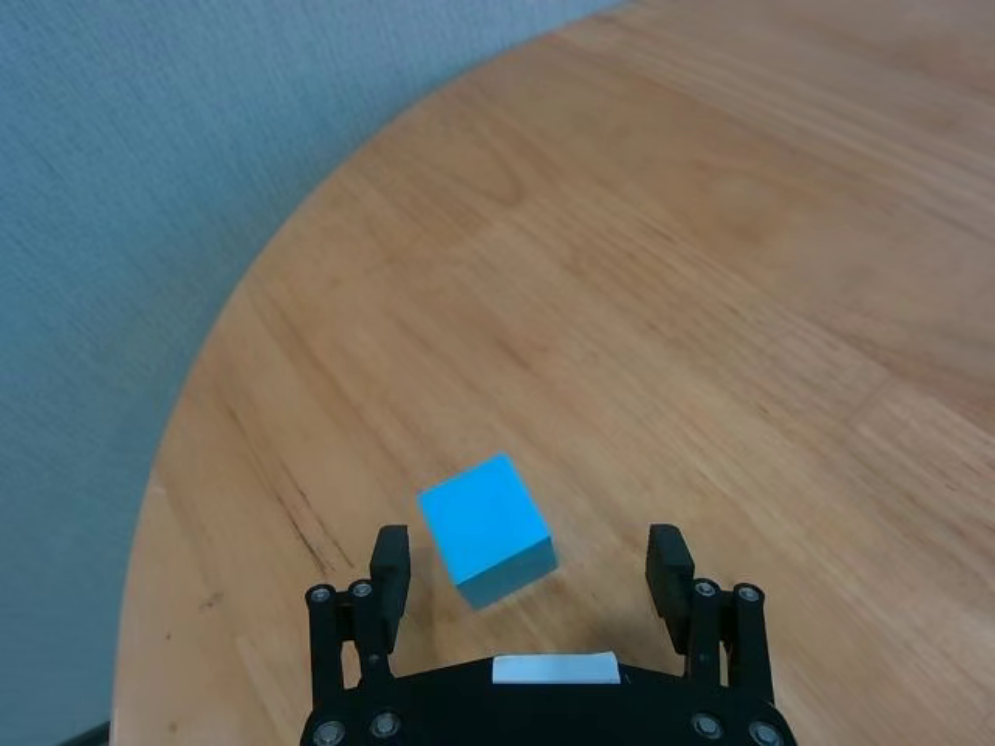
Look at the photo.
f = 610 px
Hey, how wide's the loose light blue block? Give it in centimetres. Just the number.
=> 3.0
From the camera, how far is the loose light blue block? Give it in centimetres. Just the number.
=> 17.2
